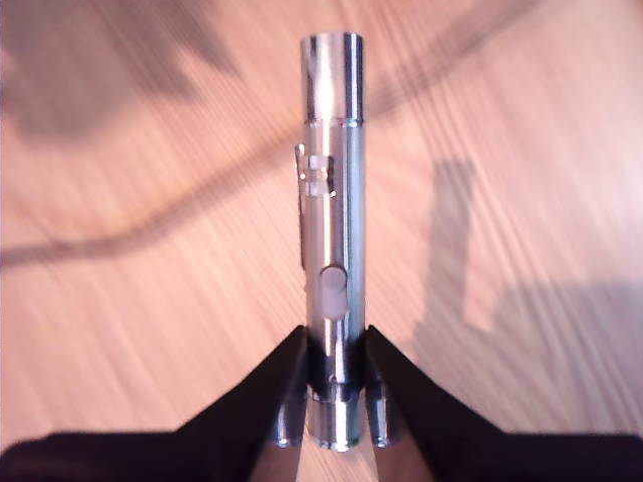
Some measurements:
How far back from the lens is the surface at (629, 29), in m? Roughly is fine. approximately 0.22 metres
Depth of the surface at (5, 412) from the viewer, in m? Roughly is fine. approximately 0.25 metres
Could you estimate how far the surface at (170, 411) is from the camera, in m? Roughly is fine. approximately 0.24 metres
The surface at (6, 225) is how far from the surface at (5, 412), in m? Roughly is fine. approximately 0.10 metres
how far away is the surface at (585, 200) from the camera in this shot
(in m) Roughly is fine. approximately 0.22 metres
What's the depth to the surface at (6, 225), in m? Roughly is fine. approximately 0.26 metres
